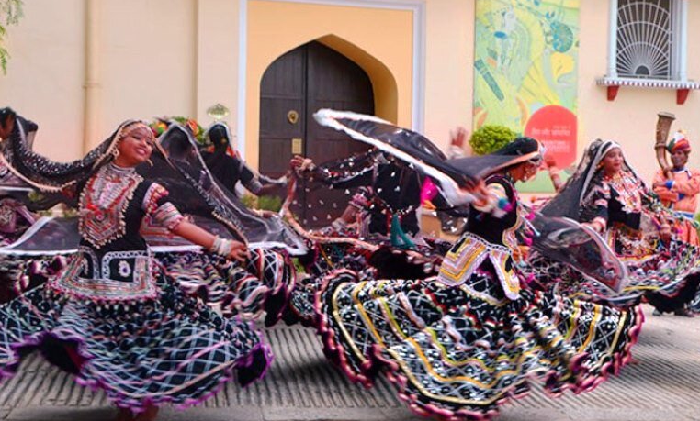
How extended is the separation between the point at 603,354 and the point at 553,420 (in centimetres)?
68

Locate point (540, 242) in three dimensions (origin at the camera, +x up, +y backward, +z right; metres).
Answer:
(-0.20, -6.51, 1.18)

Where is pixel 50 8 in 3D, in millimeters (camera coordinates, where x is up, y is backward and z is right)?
(2299, -11988, -3401)

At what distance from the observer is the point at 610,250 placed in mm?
6448

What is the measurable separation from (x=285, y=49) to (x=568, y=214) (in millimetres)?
6208

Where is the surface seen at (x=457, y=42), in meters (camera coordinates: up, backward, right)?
(2.16, -13.49, 1.38)

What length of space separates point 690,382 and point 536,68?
7453 mm

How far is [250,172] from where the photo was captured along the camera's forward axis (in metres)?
8.27

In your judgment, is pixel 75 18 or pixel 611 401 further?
pixel 75 18

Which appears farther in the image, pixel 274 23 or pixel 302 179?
pixel 274 23

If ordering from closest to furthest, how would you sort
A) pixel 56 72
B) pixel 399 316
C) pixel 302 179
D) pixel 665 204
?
pixel 399 316, pixel 302 179, pixel 665 204, pixel 56 72

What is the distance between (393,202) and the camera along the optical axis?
25.2ft

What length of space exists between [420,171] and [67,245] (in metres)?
2.70

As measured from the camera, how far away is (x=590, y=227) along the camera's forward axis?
6648mm

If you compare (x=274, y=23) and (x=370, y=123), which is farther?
(x=274, y=23)

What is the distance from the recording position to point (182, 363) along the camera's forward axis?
4860 mm

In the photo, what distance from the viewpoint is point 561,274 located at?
7571 millimetres

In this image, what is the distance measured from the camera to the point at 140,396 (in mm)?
4761

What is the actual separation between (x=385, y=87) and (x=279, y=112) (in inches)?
57.0

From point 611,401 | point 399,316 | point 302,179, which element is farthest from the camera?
point 302,179

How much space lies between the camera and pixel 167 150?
7326mm

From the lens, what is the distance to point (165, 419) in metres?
5.57

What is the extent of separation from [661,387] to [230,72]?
23.8 feet
